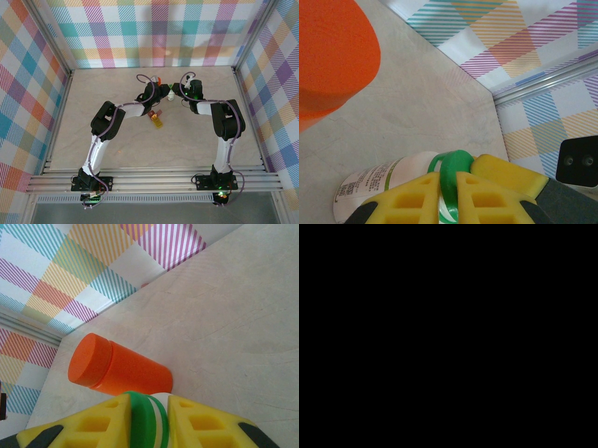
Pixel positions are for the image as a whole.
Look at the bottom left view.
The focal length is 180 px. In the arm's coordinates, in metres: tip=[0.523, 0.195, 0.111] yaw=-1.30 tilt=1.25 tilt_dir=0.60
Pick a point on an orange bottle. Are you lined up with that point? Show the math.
Orange bottle: at (121, 368)
Where the gripper would land if lowered vertically: (150, 405)
Gap right in the image ~ -0.062 m
Gap up in the image ~ 0.054 m
Image right, in the arm's axes = (cos(yaw), sin(yaw)) = (cos(-1.30), sin(-1.30)) = (0.267, -0.964)
Image up, in the arm's axes = (-sin(yaw), cos(yaw)) = (0.964, 0.267)
Move = gap right * image right + gap up * image up = -0.062 * (0.267, -0.964) + 0.054 * (0.964, 0.267) = (0.036, 0.074) m
Goal = tip + move = (0.523, 0.195) + (0.036, 0.074) = (0.559, 0.269) m
Length of the move = sqrt(0.036**2 + 0.074**2) = 0.082 m
Lined up (within 0.02 m)? 0.082 >= 0.02, so no
